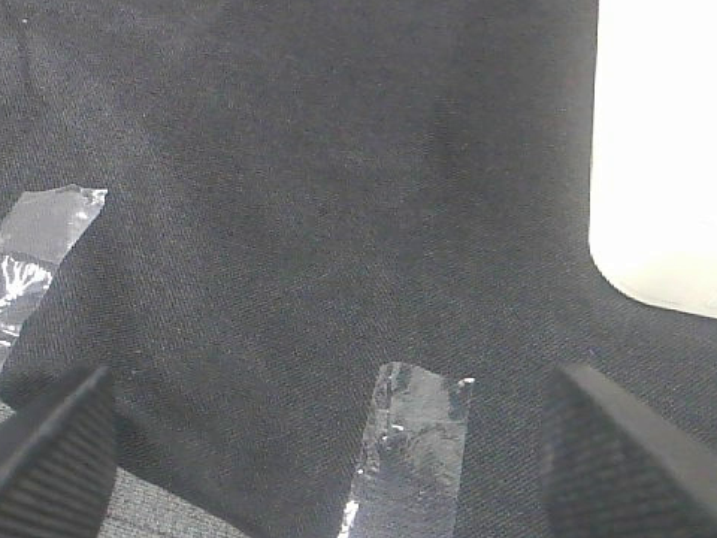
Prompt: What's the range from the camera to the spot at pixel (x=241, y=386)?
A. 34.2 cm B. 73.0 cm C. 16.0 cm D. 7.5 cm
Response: A

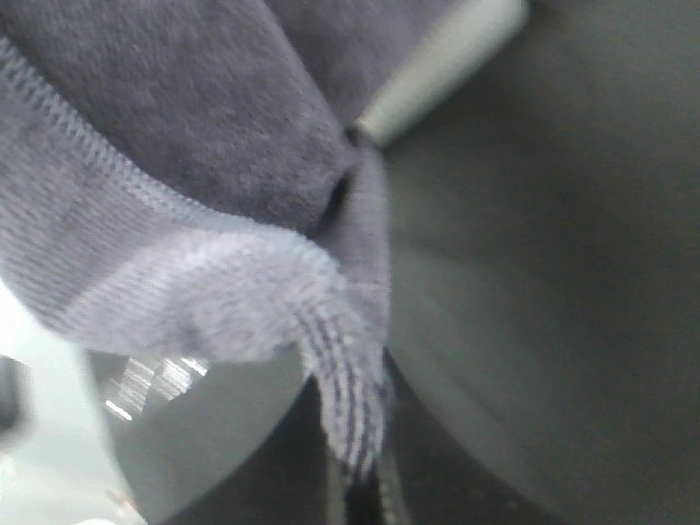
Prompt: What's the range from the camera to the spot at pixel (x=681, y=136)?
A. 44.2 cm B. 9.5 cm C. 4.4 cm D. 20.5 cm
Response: A

